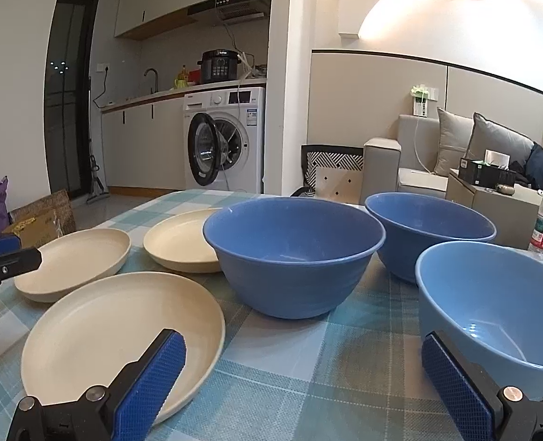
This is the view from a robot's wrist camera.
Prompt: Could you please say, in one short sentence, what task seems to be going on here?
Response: A gripper seems to be getting ready to handle or sort the dishes on the table.

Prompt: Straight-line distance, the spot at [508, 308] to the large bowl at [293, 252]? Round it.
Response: 10 inches

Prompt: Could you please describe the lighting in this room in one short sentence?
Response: The room is well lit, with a bright glow on the wall at the upper right.

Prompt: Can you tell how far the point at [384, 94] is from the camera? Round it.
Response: 74 inches

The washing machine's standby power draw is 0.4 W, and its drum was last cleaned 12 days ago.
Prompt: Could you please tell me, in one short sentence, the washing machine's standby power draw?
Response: The washing machine's standby power draw is 0.4 W.

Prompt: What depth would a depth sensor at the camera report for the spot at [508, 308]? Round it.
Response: 8 inches

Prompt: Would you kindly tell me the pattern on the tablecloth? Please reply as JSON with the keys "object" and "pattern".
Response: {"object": "tablecloth", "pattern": "checked"}

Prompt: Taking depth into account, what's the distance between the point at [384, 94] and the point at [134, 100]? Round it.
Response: 81 inches

